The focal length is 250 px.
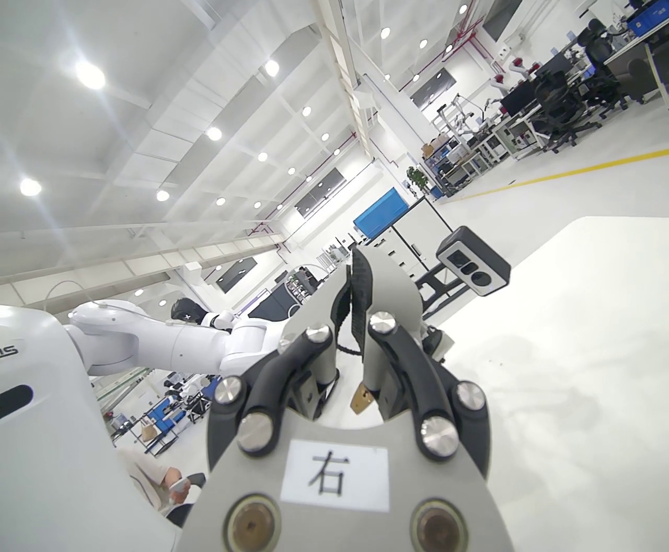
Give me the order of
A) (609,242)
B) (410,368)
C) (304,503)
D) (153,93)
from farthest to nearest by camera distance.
(153,93)
(609,242)
(410,368)
(304,503)

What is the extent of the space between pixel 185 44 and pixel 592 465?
4.378m

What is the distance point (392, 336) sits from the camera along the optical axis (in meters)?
0.097

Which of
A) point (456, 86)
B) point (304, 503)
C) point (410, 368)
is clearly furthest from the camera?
point (456, 86)

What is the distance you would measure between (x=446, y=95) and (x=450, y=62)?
923 millimetres

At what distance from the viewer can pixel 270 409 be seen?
73mm

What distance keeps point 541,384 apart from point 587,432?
0.080 metres

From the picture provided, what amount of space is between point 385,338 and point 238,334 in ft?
1.645

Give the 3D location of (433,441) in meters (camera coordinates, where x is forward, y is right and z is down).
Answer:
(0.064, 0.025, 0.048)

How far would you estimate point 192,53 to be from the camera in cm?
287.0

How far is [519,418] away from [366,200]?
261.23 inches

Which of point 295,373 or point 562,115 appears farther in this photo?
point 562,115

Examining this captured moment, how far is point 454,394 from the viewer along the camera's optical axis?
80 mm

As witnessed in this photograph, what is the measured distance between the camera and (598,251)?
39.2 cm

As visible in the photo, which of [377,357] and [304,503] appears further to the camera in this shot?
[377,357]

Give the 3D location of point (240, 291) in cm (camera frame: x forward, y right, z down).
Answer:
(684.9, -269.5, 84.7)

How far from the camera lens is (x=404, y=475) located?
59mm

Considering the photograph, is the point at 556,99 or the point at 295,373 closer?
the point at 295,373

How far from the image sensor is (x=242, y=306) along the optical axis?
265.25 inches

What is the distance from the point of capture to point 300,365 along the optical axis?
9.0 centimetres

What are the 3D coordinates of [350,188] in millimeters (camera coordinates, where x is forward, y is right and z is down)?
(6748, 328, -1939)

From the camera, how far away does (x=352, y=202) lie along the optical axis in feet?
21.967

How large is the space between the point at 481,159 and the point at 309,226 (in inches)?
175.93
